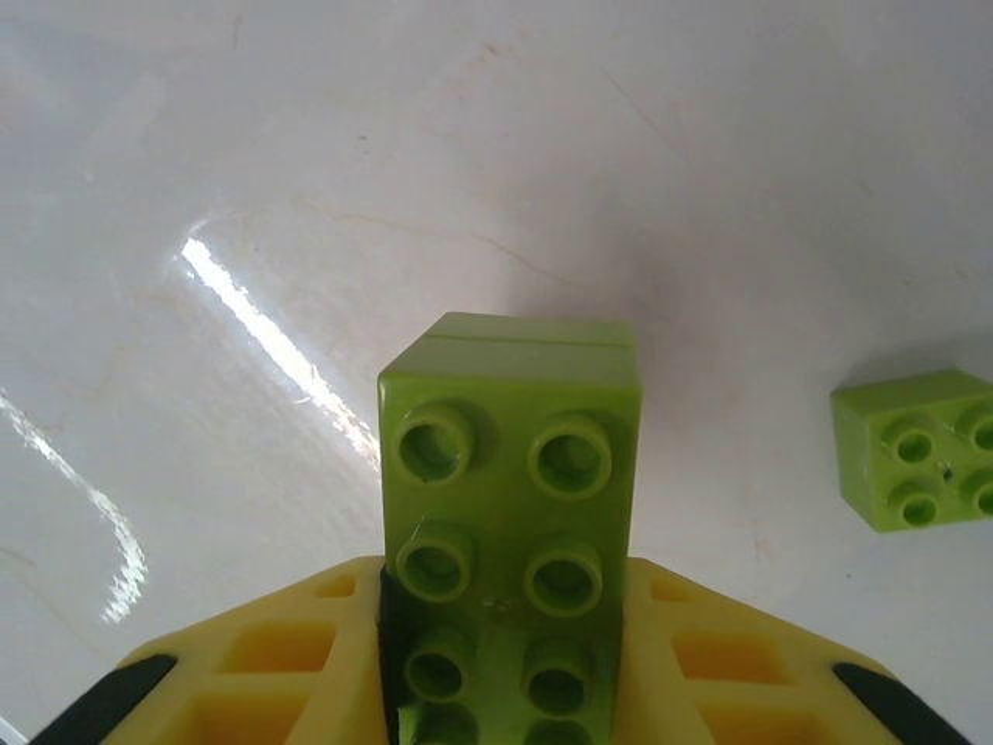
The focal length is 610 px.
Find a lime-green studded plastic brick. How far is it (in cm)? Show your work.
Location: (916, 435)
Endpoints: (910, 379), (927, 525)
Span in pixels = √((927 - 910)² + (525 - 379)²) = 147 px
Real span ≈ 3.5 cm
Depth = focal length · real span / span in pixels = 610 · 3.5 / 147 = 14.5 cm
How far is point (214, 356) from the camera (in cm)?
17.5
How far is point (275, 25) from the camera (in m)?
0.150
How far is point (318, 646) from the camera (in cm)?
7.1
